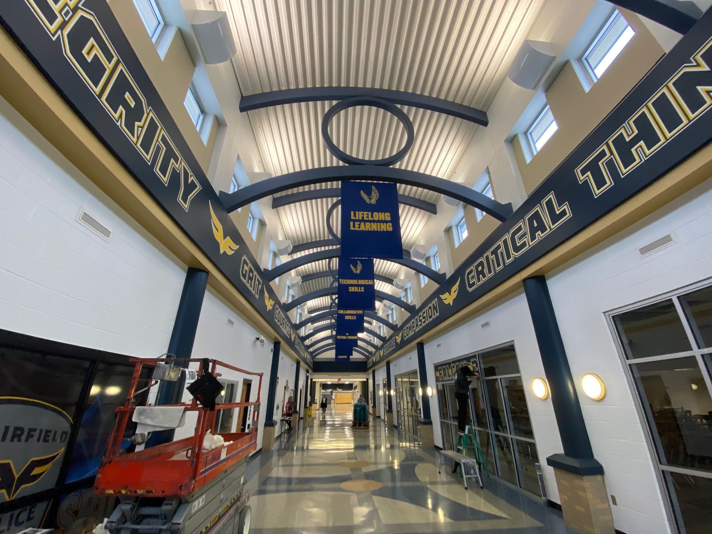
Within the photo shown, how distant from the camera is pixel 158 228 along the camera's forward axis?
11.0ft

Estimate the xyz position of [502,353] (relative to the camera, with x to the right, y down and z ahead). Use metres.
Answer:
(3.05, 1.81, 5.91)

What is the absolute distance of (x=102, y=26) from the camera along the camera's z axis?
90.8 inches

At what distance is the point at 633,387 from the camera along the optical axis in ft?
11.0

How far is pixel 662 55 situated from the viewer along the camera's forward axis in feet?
9.70

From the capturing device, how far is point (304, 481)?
19.3 ft

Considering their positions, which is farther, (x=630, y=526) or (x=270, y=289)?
(x=270, y=289)

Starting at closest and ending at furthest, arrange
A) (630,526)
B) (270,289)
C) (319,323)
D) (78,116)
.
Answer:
(78,116), (630,526), (270,289), (319,323)

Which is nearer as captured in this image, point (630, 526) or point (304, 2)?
point (630, 526)

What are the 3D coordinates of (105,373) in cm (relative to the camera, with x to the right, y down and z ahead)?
(-248, 105, 281)

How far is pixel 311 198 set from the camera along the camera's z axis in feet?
26.9

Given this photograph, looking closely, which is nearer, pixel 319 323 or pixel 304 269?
pixel 304 269

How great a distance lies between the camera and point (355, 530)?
3787mm

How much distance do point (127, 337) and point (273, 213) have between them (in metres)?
6.30

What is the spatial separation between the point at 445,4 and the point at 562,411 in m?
6.45

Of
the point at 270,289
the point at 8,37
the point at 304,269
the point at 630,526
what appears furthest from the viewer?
the point at 304,269

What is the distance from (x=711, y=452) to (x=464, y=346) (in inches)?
193

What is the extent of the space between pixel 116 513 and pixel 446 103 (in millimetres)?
7418

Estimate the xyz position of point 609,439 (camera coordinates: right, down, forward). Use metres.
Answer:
(3.18, 2.17, 3.57)

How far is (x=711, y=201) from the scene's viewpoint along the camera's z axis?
2.63 m

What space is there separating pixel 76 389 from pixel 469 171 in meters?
7.78

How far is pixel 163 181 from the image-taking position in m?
3.18

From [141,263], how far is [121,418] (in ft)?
5.38
